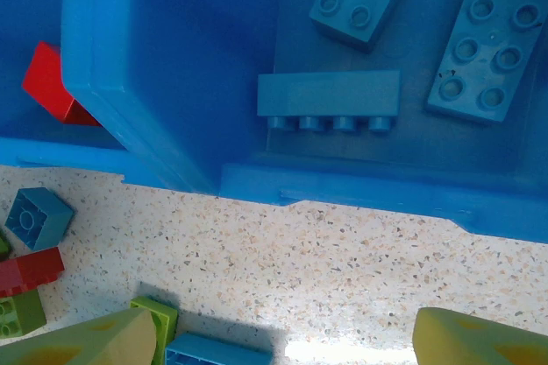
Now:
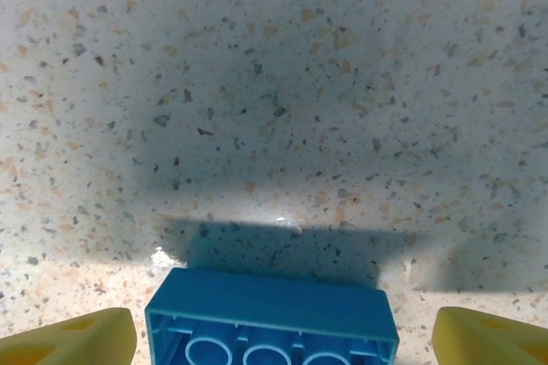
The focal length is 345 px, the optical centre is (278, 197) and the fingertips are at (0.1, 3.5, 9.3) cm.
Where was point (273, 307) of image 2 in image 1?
[218, 353]
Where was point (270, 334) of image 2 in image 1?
out of view
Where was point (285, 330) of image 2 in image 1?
[218, 363]
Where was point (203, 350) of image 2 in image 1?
out of view
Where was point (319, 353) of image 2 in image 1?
out of view
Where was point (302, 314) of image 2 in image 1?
[227, 358]
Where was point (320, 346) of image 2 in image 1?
out of view
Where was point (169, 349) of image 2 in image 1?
out of view
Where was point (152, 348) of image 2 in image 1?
out of view
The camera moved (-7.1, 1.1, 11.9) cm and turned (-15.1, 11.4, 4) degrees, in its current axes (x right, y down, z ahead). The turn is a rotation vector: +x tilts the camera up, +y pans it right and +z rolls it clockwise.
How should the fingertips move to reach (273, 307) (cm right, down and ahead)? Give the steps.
Same point in image 1: (218, 353)
Lens distortion: small
Corrected for the turn = (218, 353) rotated by (15.1, -11.4, -4) degrees = (159, 264)
Shift in x = 159 - 273 = -114 px
Pixels from centre = 159 - 278 = -119 px
Depth = (focal length * move right - pixels from centre * move ahead) / shift = (345 * (-7.1) - (-119) * 11.9) / (-114) = (-2449.5 - (-1416.1)) / (-114) = -1033.4 / (-114) = 9.1 cm
Right of the camera = (x - centre x) * depth / focal length = (273 - 278) * 9.1 / 345 = -0.1 cm
Down from the camera = (y - centre y) * depth / focal length = (307 - 197) * 9.1 / 345 = 2.9 cm
From the fingertips = (right, down, depth) - fingertips = (-0.1, 2.9, 9.1) - (0.1, 3.5, 9.3) = (-0.2, -0.6, -0.2) cm
Between the fingers? yes
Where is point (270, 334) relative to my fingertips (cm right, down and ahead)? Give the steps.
Same point in image 1: out of view, so can't triangulate
Depth by eye ≈ 9.1 cm
Right of the camera = (x - centre x) * depth / focal length = (270 - 278) * 9.1 / 345 = -0.2 cm
Down from the camera = (y - centre y) * depth / focal length = (334 - 197) * 9.1 / 345 = 3.6 cm
From the fingertips = (right, down, depth) - fingertips = (-0.2, 3.6, 9.1) - (0.1, 3.5, 9.3) = (-0.3, 0.1, -0.2) cm
Between the fingers? yes
